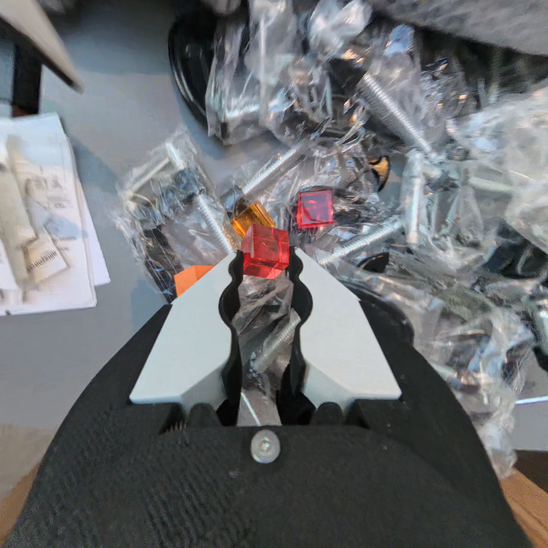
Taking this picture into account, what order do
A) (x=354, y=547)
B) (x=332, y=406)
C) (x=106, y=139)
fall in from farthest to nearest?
(x=106, y=139) → (x=332, y=406) → (x=354, y=547)

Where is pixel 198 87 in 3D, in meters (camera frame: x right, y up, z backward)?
(-0.057, 0.139, -0.184)

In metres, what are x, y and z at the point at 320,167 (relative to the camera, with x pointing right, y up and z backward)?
(0.039, 0.092, -0.215)

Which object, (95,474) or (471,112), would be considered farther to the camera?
(471,112)

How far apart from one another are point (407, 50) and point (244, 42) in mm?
117

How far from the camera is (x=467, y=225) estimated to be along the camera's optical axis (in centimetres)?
19.8

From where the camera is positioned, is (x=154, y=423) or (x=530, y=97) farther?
(x=530, y=97)

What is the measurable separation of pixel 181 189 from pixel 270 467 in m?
0.19

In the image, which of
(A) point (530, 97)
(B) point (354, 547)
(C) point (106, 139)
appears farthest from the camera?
(C) point (106, 139)

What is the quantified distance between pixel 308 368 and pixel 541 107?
22.4 cm

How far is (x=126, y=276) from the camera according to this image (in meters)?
0.22

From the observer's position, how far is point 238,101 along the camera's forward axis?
181 mm

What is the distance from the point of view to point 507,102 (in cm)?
17.4

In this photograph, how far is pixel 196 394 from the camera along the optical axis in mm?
64

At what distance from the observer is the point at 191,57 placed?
0.601 feet

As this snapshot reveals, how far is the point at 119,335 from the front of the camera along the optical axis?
22.0 cm

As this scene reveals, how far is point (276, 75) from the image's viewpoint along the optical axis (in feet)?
0.54

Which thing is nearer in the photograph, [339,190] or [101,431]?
[101,431]

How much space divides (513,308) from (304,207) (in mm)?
212

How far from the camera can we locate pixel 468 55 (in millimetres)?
201

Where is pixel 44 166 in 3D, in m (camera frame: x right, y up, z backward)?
(-0.186, 0.086, -0.196)

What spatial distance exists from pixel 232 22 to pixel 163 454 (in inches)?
9.77

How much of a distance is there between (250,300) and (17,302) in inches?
7.60
